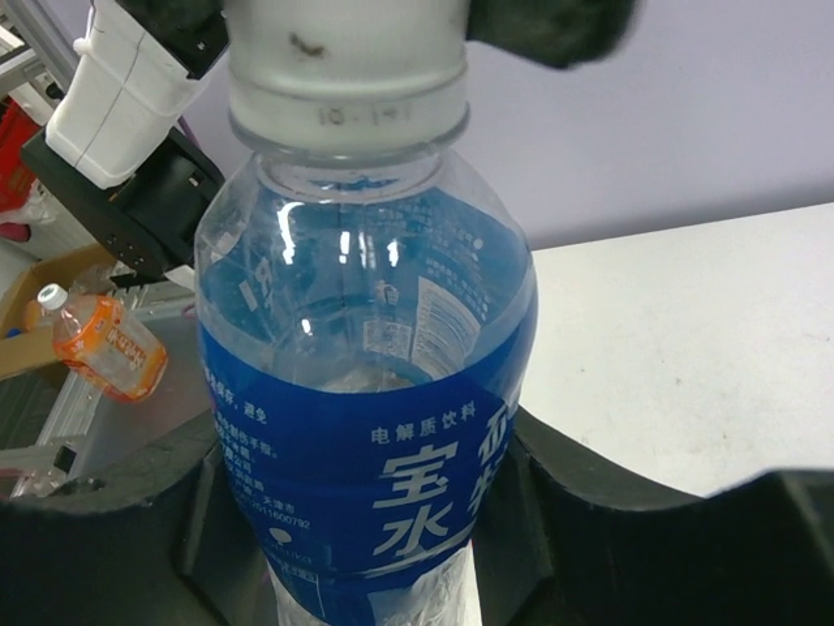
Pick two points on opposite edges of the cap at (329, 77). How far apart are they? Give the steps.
Real size: about 2.9 cm
Opposite edges: (230, 77), (463, 77)
Apparent size = 463 - 230 = 233 px
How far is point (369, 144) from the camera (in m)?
0.070
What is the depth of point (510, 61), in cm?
59.2
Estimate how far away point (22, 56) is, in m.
0.784
